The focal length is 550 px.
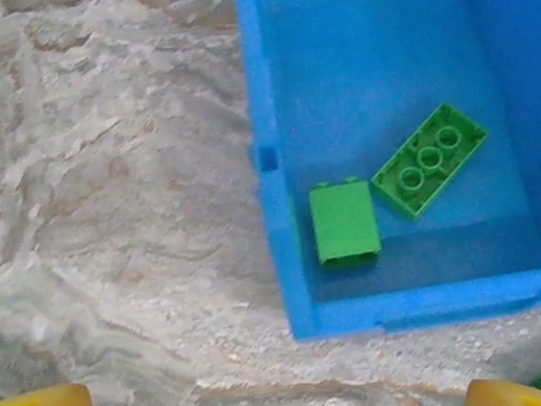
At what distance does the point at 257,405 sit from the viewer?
0.300 metres

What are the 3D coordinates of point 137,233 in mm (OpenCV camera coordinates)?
(-83, 19, 342)

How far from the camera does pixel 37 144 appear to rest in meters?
0.373

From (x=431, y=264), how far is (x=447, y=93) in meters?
0.108

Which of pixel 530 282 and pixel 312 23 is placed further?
pixel 312 23

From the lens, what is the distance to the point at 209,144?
0.355m

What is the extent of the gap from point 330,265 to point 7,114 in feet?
0.825

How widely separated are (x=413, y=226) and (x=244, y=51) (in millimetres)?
143

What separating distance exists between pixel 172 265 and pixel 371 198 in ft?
0.409

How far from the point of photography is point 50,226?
13.87 inches

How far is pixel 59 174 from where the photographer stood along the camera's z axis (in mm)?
363

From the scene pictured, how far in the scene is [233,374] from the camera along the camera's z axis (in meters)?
0.307

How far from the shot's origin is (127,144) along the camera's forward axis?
363 mm

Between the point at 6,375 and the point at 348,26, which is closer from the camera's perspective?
the point at 6,375

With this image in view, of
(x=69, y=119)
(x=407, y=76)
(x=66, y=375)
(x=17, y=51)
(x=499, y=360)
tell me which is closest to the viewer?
(x=499, y=360)

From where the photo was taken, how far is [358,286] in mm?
309

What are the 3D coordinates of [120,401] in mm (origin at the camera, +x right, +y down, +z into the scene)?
(-85, 112, 311)

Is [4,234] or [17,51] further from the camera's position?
[17,51]

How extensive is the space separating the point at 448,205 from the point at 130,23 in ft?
0.831

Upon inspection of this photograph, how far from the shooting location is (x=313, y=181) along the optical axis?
0.333 m

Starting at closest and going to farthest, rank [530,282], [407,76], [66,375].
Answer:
1. [530,282]
2. [66,375]
3. [407,76]

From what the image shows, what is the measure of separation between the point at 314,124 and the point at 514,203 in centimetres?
12.5

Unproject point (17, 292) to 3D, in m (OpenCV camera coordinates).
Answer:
(-0.157, 0.056, 0.341)
